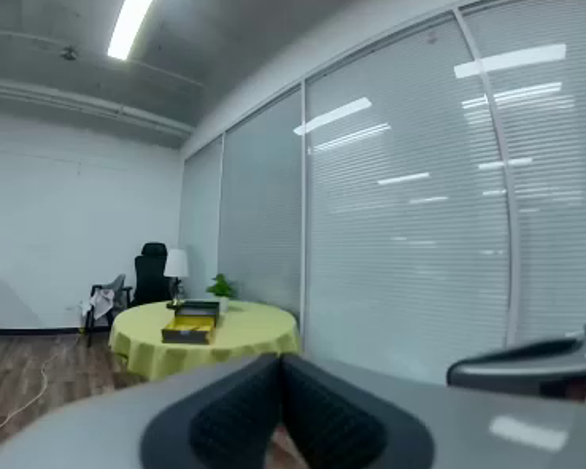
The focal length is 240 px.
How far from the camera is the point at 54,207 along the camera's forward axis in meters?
2.067

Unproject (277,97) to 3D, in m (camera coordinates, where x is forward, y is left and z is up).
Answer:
(1.818, 0.115, 1.129)

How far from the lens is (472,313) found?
0.880m

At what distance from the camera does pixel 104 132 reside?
2495mm

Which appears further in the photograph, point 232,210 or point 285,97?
point 232,210

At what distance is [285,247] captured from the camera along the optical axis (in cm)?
166.4

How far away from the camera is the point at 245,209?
2.015 m

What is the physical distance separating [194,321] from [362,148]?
50.68 inches

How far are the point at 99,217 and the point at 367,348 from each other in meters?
3.218

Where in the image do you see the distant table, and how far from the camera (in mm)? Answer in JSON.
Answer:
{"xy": [212, 339], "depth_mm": 914}

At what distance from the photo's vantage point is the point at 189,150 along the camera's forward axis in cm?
300.1

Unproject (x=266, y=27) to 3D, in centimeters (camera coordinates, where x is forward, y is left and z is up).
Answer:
(201.9, 23.5, 214.4)

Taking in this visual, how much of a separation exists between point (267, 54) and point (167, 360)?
8.226 ft

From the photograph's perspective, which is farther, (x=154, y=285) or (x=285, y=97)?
(x=154, y=285)

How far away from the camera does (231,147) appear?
7.430 feet

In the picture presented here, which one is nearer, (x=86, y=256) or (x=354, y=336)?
(x=354, y=336)

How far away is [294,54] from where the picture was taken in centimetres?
170.9

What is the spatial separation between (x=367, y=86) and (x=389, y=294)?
46.80 inches
